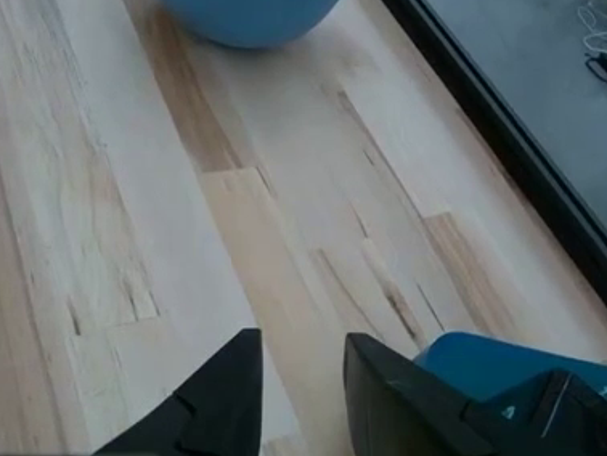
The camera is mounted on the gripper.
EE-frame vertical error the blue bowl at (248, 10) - Up: 8.9 centimetres
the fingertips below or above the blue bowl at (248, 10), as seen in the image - Below
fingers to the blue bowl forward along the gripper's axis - 24.4 centimetres
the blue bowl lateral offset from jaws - Left: 1.7 centimetres
